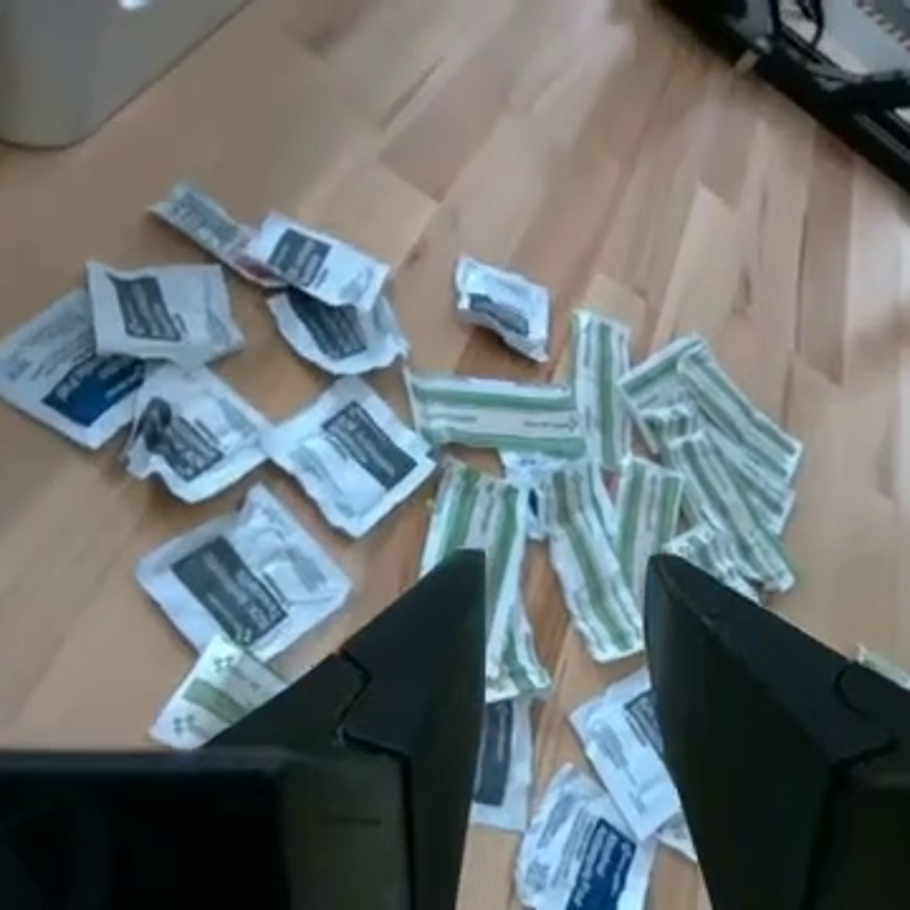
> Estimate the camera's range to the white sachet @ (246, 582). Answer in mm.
271
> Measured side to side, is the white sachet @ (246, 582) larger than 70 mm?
nope
